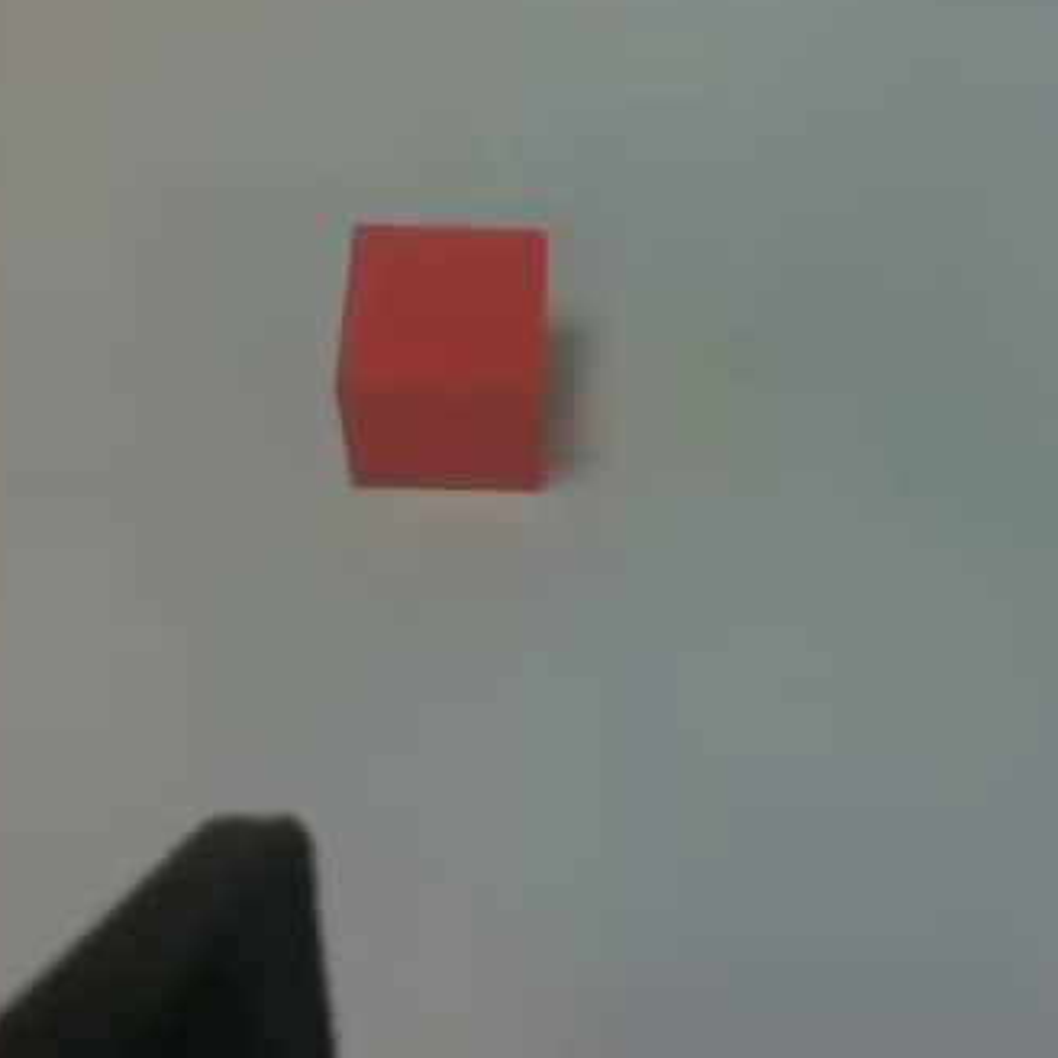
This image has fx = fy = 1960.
the red block grasp width: 4 centimeters
